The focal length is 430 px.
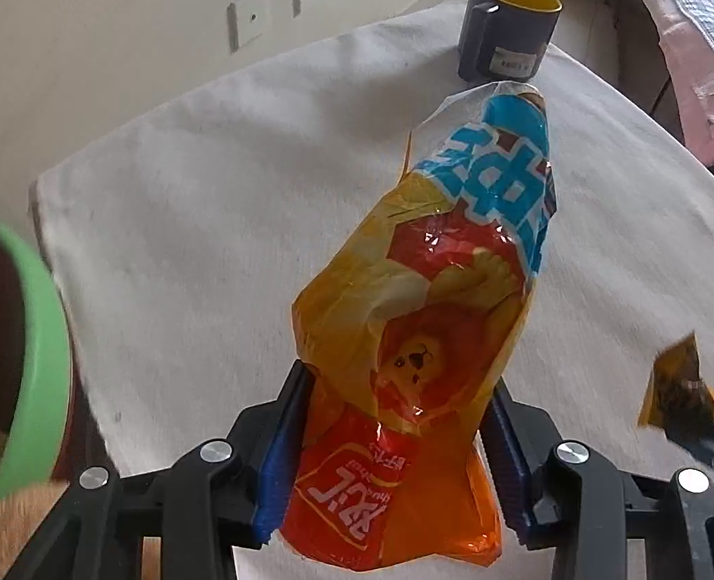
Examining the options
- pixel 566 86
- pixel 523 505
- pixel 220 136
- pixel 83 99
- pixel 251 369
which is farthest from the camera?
pixel 83 99

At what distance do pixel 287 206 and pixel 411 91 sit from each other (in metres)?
0.154

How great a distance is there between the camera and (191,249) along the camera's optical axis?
243mm

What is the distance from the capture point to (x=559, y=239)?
25.8 cm

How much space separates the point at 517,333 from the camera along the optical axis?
94mm

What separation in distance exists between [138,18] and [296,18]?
382mm

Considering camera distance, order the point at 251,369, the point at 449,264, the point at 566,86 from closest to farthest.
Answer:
the point at 449,264 < the point at 251,369 < the point at 566,86

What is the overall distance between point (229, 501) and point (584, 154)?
34.8cm

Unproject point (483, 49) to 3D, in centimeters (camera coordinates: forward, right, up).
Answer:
(31.8, 10.9, 21.2)

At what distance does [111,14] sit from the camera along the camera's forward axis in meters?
0.355

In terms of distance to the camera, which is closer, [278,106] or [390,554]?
[390,554]

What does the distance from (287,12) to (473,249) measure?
30.31 inches

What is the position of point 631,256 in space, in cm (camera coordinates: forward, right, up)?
(25.5, 19.5, 2.2)

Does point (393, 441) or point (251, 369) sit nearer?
point (393, 441)

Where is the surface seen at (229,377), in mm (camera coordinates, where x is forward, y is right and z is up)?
(207, -65, -45)

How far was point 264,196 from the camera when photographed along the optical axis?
26.3 cm

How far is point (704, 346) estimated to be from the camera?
0.222m

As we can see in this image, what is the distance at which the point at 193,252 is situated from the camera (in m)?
0.241

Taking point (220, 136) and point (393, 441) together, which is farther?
point (220, 136)

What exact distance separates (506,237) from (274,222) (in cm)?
18.7

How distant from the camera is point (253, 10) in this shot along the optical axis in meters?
0.571

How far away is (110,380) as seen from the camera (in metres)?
0.199

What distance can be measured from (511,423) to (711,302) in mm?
281
